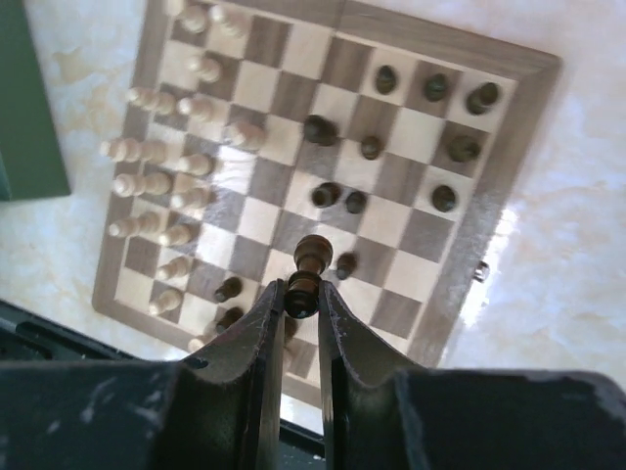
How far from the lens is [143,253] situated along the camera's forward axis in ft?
1.037

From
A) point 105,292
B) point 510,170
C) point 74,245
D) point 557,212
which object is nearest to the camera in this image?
point 510,170

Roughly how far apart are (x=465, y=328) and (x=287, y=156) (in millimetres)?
188

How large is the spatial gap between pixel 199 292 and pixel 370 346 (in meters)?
0.249

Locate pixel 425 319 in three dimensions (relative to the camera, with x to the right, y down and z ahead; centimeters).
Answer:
(8.1, 5.9, 27.5)

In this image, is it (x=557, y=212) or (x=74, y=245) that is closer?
(x=557, y=212)

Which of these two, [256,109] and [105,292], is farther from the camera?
[105,292]

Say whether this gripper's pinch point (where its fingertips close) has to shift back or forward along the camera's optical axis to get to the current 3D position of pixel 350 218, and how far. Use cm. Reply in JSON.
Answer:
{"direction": "forward", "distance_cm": 12.4}

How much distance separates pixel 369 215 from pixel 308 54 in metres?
0.118

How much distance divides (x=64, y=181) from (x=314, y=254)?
0.957 ft

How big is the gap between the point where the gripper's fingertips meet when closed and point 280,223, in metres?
0.141

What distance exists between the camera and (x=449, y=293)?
0.268 metres

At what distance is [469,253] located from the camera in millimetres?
261

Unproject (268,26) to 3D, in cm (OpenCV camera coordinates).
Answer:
(-3.1, -14.6, 26.3)

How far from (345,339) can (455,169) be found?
7.83 inches

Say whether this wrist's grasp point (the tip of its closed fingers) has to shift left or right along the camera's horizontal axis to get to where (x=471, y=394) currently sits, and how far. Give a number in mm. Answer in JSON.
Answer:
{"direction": "right", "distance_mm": 17}

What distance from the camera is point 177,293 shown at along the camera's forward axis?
0.313 metres

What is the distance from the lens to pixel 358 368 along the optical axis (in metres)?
0.070

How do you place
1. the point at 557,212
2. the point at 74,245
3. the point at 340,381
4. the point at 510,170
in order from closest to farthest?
1. the point at 340,381
2. the point at 510,170
3. the point at 557,212
4. the point at 74,245

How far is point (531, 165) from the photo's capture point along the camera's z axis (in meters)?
0.266

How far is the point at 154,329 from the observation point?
0.327 metres

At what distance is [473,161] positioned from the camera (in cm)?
25.0

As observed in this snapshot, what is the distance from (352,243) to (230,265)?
0.320ft

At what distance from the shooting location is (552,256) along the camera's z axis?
27.3cm

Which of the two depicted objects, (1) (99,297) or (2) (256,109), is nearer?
(2) (256,109)

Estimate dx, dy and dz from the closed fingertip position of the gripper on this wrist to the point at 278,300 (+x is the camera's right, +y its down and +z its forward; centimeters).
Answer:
(-0.7, -0.1, -3.0)

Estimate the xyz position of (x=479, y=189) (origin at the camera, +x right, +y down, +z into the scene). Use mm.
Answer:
(110, -32, 253)
